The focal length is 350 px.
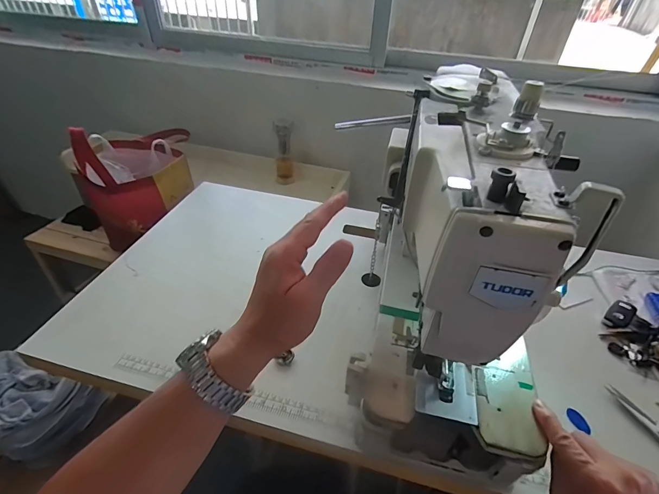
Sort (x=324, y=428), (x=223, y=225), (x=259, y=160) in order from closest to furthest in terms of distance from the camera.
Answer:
(x=324, y=428) → (x=223, y=225) → (x=259, y=160)

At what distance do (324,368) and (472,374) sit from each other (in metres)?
0.202

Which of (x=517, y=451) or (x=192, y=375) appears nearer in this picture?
(x=192, y=375)

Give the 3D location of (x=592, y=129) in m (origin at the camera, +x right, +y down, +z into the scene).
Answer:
(0.698, -0.313, 0.918)

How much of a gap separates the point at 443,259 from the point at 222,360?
0.626 ft

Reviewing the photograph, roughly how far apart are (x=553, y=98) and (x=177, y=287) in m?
1.141

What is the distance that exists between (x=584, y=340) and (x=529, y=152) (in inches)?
16.33

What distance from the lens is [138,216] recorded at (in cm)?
97.3

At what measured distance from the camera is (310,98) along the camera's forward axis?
1102 mm

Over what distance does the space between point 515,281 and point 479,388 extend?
0.658 feet

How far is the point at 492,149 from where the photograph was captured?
11.98 inches

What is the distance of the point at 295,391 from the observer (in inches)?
18.98

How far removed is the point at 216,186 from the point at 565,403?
2.728ft

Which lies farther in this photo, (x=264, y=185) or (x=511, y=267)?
(x=264, y=185)

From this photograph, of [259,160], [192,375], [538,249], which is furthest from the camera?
[259,160]

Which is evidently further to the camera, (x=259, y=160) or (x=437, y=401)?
(x=259, y=160)

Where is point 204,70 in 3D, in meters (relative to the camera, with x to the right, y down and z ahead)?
(-0.472, -0.663, 1.298)

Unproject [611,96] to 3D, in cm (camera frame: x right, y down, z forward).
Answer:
(80.5, -42.9, 98.5)

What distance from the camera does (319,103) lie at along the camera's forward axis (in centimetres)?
110.6

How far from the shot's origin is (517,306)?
253 millimetres

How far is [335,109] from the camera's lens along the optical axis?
111.0 centimetres

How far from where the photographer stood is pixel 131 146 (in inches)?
40.65

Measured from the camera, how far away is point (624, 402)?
1.579 ft
